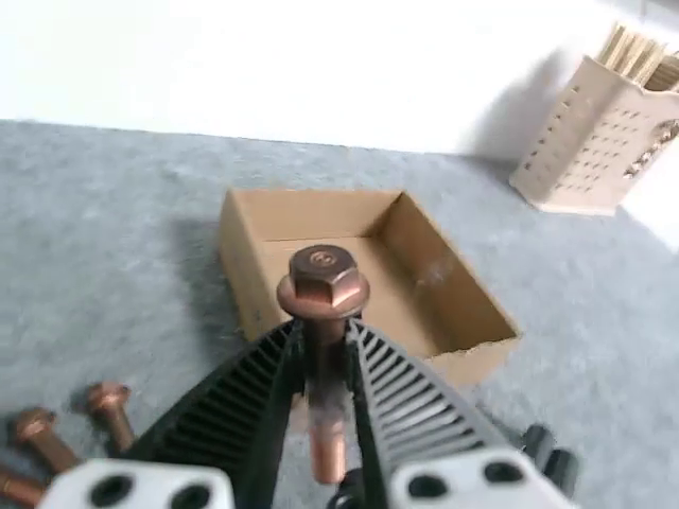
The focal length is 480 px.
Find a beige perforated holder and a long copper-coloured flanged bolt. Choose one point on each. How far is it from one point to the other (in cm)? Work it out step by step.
Beige perforated holder: at (609, 126), depth: about 52.1 cm
Long copper-coloured flanged bolt: at (107, 397), depth: about 22.6 cm
Gap across the image: about 45.1 cm
Depth gap = 52.1 - 22.6 = 29.5 cm
Total distance = sqrt(gap across the image^2 + depth gap^2) = sqrt(45.1^2 + 29.5^2) = 53.9 cm
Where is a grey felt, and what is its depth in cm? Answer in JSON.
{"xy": [117, 292], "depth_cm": 29.2}
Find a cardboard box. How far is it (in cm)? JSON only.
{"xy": [428, 302], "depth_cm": 37.0}
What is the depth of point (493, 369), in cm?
33.5
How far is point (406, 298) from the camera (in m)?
0.37
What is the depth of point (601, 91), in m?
0.51
